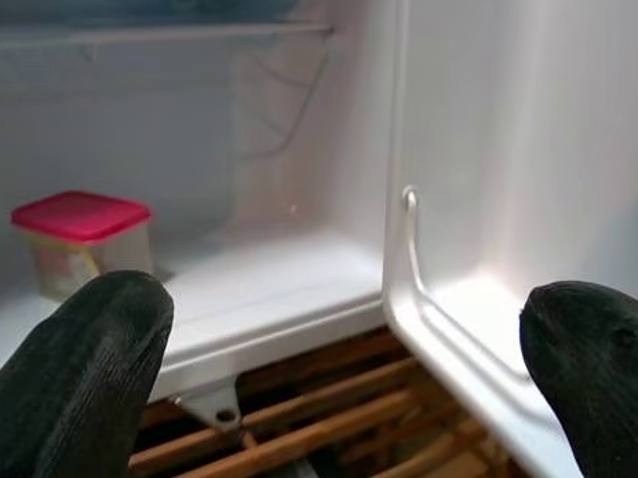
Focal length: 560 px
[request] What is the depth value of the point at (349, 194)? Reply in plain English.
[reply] From where the picture was taken, the point at (349, 194) is about 49.5 cm away.
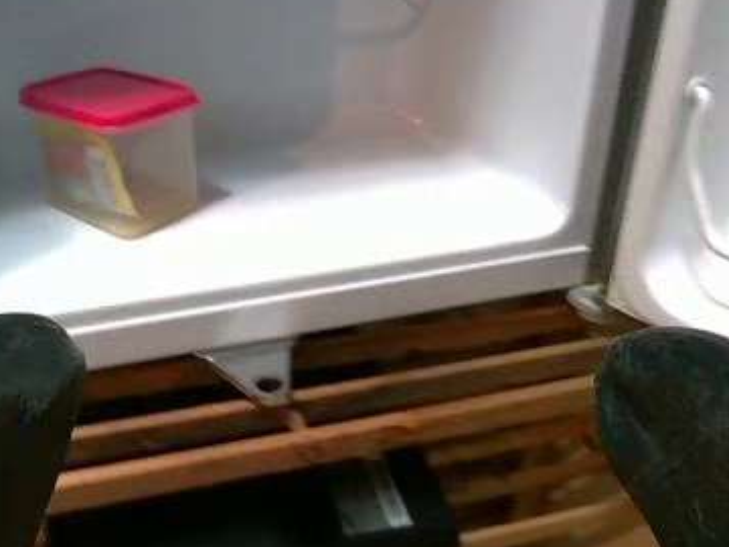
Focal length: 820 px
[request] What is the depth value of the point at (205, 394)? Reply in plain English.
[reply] From where the picture was taken, the point at (205, 394) is about 40.6 cm away.
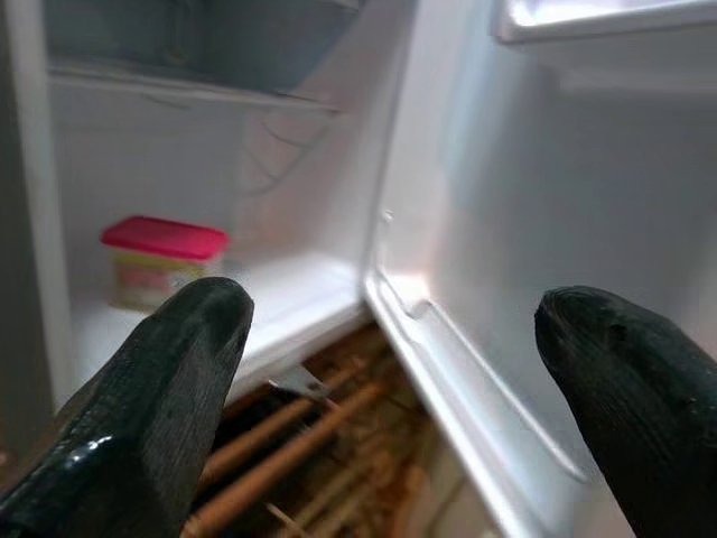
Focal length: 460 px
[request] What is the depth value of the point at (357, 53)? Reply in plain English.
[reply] From where the picture was taken, the point at (357, 53) is about 47.7 cm away.
